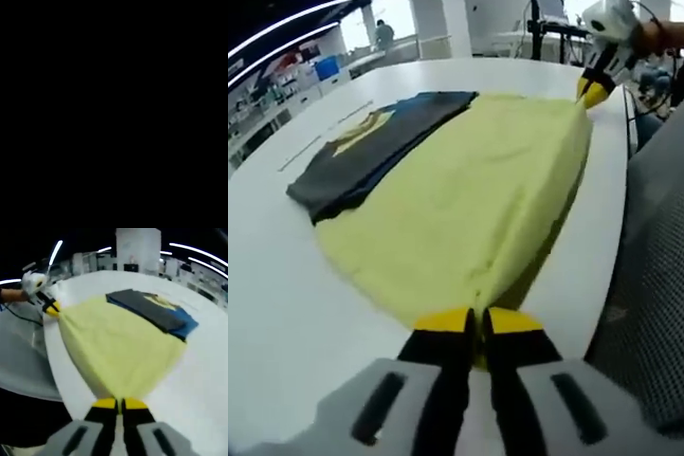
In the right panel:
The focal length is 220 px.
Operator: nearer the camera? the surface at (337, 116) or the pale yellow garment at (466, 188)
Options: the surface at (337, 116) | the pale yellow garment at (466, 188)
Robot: the pale yellow garment at (466, 188)
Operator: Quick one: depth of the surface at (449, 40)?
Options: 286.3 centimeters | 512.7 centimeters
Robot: 286.3 centimeters
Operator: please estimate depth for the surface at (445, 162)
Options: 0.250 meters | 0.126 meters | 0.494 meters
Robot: 0.250 meters
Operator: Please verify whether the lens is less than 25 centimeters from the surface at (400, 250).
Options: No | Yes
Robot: Yes
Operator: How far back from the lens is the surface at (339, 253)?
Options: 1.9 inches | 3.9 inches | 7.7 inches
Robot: 7.7 inches
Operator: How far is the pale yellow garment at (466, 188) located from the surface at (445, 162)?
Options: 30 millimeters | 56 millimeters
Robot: 56 millimeters
